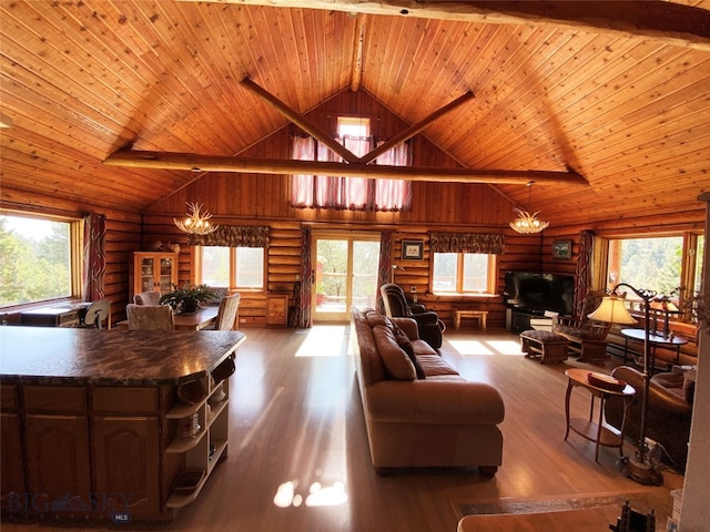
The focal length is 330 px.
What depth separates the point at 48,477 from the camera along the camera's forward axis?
6.21 feet

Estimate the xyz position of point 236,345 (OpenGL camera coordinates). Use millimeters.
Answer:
(-864, -580, -2426)

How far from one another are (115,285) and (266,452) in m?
5.45

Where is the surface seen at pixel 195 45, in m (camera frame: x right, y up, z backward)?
(-1.73, 2.39, -3.60)

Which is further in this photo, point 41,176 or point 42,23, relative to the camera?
point 41,176

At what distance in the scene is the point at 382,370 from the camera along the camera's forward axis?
256cm

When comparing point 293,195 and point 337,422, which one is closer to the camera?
point 337,422

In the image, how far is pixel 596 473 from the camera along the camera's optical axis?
2555 millimetres

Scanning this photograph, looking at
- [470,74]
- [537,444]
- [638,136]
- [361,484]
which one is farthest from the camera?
[470,74]

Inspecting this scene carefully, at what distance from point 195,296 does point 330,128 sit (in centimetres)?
457

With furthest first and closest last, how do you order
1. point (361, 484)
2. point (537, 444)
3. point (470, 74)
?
point (470, 74), point (537, 444), point (361, 484)

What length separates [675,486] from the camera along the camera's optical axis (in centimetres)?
241

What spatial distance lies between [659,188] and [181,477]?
6.31m

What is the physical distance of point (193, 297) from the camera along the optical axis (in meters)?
4.36

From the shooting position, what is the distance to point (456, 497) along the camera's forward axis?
89.5 inches

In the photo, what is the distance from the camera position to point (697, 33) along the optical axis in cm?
225

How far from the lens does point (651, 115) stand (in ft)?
11.5

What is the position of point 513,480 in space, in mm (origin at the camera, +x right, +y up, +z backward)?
(1170, -1589, -2455)

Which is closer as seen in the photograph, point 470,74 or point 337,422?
point 337,422

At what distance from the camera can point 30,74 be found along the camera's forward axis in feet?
9.48

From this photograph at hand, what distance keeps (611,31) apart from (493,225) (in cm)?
561

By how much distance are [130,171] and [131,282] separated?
7.41 feet

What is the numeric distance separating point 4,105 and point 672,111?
21.1 feet
